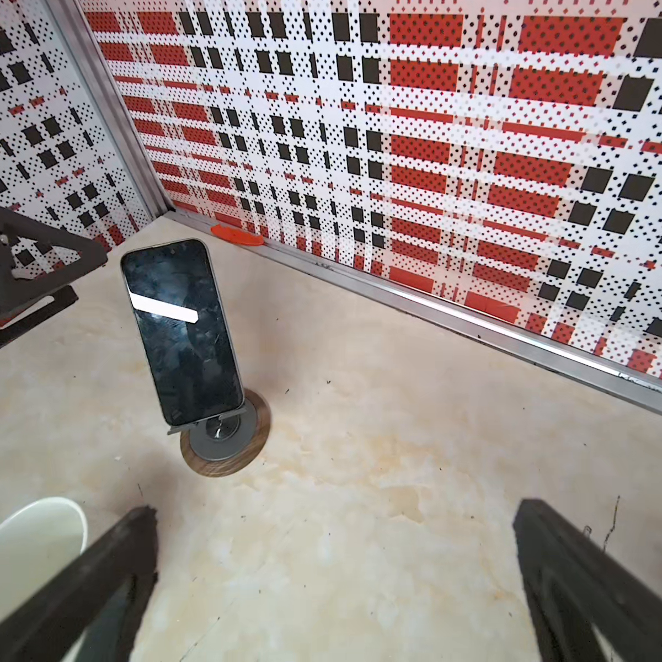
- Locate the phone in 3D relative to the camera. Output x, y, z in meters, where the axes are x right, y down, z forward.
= (-0.140, -0.039, 0.316)
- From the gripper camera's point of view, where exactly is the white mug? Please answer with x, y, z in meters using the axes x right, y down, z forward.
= (-0.227, 0.155, 0.287)
